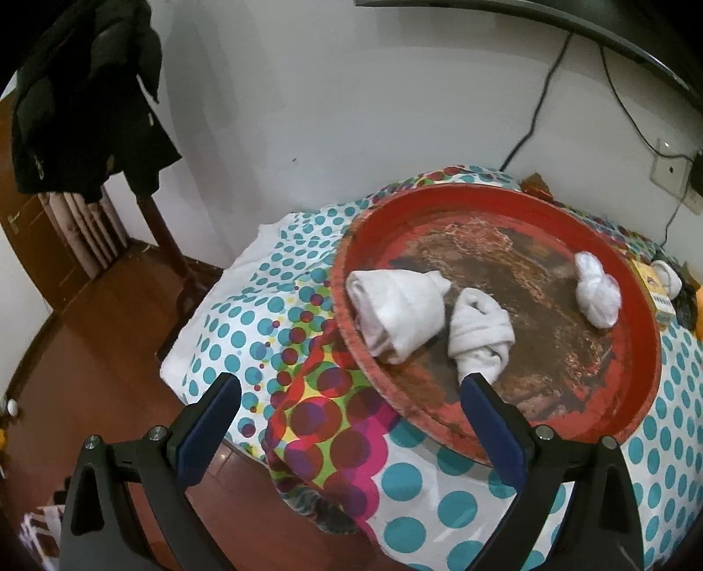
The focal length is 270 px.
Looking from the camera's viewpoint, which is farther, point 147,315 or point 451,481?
point 147,315

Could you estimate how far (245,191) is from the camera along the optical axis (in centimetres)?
71.6

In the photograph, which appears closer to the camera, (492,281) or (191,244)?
(492,281)

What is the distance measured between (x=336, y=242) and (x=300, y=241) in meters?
0.10

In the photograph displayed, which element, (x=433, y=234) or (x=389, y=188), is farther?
(x=389, y=188)

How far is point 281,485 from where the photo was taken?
187mm

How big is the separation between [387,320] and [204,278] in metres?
1.25

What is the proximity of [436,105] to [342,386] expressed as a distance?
44.7 cm

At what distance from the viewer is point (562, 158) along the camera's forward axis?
29.8 centimetres

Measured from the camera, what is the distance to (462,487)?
122mm

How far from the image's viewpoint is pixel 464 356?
163 mm

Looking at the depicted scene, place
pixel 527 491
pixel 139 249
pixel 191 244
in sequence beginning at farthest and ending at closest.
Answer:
pixel 139 249 > pixel 191 244 > pixel 527 491

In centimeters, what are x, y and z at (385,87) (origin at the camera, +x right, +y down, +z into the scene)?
(6.1, -36.8, 36.5)

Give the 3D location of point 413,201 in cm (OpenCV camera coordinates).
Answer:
(7.4, -11.4, 29.7)

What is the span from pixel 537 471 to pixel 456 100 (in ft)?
1.58

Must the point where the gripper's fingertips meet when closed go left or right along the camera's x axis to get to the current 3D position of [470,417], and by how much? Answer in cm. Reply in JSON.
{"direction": "right", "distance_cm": 4.9}

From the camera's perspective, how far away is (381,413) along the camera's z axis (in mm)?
164

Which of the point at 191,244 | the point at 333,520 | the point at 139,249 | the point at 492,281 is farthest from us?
the point at 139,249

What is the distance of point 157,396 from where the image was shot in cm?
84.4

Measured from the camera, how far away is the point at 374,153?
475 mm

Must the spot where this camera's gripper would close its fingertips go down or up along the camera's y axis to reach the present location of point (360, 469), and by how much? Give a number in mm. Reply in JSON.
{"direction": "down", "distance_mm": 68}

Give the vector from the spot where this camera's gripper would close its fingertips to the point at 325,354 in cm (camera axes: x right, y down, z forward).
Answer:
(-1.8, 0.8, 7.0)

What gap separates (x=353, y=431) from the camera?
0.16 metres

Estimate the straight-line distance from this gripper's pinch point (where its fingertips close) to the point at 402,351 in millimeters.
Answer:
45

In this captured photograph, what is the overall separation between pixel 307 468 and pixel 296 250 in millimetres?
460

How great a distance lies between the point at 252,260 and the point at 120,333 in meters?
1.25

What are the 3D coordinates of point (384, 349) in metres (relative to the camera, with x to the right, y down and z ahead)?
(0.022, 0.033, 0.173)
